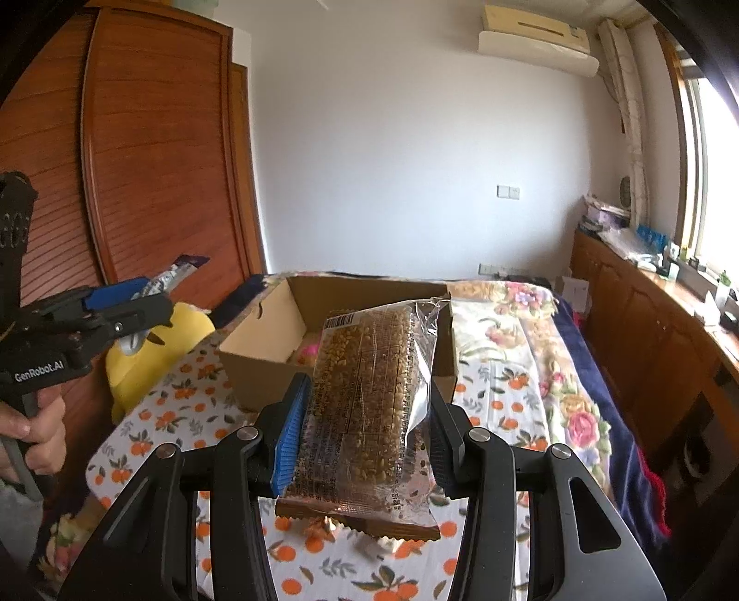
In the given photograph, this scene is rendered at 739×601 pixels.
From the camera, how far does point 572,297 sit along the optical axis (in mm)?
1550

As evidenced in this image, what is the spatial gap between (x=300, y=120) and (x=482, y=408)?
2157 mm

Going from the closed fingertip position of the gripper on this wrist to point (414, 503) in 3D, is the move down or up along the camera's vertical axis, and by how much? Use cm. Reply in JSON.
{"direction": "down", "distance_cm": 2.5}

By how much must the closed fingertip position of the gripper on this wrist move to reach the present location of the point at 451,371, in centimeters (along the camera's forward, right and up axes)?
(17.6, 10.0, -3.7)

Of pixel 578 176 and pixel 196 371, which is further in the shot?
pixel 578 176

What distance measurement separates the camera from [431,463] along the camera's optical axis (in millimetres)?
76

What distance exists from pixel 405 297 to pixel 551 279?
1.982 metres

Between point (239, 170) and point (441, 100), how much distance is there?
4.548 ft

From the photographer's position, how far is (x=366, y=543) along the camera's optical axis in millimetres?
225

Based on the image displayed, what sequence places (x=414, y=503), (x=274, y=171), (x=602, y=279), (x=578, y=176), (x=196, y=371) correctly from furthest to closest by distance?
(x=274, y=171)
(x=578, y=176)
(x=602, y=279)
(x=196, y=371)
(x=414, y=503)

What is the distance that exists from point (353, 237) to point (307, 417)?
6.942 ft

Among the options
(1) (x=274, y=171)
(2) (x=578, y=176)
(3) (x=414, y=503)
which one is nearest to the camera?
(3) (x=414, y=503)

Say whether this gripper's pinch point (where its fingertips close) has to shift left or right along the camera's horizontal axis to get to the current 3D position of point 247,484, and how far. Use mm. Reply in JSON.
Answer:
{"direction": "left", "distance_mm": 29}

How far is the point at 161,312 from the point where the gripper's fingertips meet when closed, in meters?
0.124

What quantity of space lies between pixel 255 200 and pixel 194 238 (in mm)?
1332

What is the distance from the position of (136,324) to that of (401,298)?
42.5 cm

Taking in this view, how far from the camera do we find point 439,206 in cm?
186.8

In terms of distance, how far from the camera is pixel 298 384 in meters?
0.102

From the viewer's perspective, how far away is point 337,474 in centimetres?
7.8

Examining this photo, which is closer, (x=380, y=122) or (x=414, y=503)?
(x=414, y=503)

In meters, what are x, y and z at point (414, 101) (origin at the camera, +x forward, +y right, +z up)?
(1.538, 0.353, 1.386)

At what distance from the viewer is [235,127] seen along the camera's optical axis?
1.021m

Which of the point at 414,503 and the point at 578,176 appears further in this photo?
the point at 578,176

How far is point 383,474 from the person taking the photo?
7.4cm

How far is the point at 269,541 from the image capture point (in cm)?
22.1

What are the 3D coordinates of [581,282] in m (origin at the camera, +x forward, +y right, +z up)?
(1.503, 1.491, 0.162)

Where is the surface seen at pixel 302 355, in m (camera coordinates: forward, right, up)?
(0.481, -0.102, -0.085)
